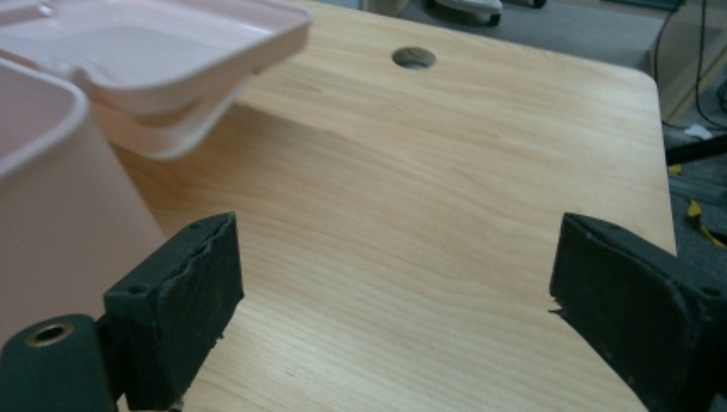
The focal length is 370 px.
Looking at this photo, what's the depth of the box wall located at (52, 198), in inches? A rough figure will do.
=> 6 inches
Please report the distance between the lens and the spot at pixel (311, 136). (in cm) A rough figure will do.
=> 33 centimeters
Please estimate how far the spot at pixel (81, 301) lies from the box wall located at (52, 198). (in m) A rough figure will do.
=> 0.06 meters
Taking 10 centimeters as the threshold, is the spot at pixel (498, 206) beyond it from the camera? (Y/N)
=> Y
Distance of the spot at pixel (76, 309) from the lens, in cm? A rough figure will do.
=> 17 centimeters
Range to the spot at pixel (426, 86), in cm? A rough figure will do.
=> 39 centimeters
